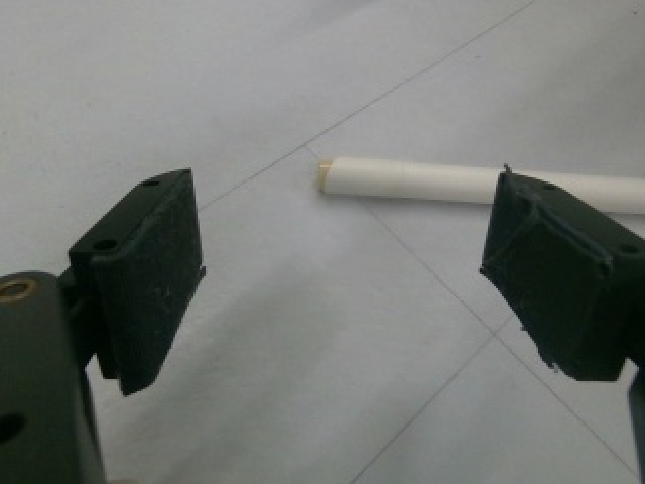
Question: Determine whether point <107, 128> is located at a distance greater than 20 centimeters from the camera. Write 1 for yes and 0 for no.
Answer: 0

Question: how far away is the white stick at <412, 182> from the camera in this shot
Answer: 14.9 centimeters.

Question: How far does point <545, 289> lie from the point of view of this shot?
Answer: 8.6 centimeters.

Question: For this image, determine the depth of point <557, 339>.
Answer: 8.4 centimeters.

Question: camera to point <49, 132> distance pls
Answer: 15.2 centimeters.

